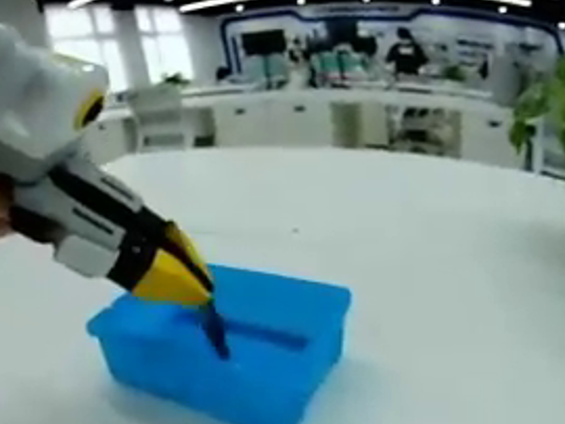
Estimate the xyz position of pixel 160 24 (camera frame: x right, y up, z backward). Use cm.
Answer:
(-158.2, 295.3, -617.5)

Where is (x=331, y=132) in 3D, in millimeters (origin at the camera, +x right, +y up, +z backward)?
(316, 497, -2716)

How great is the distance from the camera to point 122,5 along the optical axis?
5.765 meters

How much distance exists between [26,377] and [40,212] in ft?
0.653

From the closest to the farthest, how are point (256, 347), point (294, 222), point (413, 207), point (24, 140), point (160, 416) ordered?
1. point (24, 140)
2. point (160, 416)
3. point (256, 347)
4. point (294, 222)
5. point (413, 207)

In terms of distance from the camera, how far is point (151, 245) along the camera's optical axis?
25.3 cm

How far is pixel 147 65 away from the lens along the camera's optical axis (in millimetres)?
6092

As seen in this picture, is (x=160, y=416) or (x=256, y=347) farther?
(x=256, y=347)

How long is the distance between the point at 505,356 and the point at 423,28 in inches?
215.01

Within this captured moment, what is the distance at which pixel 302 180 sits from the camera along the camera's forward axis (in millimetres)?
836

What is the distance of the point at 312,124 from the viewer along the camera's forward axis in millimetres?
2719

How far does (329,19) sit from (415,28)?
1107mm

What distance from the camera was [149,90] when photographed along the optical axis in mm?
2991

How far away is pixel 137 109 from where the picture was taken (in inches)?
120.02

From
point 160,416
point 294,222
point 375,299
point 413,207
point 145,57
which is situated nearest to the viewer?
point 160,416

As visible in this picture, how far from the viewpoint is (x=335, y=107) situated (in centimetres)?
279.2

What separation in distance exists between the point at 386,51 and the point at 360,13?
23.15 inches

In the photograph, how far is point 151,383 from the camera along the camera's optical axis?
0.290 m

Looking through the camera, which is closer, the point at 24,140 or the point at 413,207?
the point at 24,140

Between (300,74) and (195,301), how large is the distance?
5565mm

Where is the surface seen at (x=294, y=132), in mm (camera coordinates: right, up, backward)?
(89, 500, -2768)

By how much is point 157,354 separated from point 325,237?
12.91 inches

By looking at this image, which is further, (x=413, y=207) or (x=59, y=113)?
(x=413, y=207)
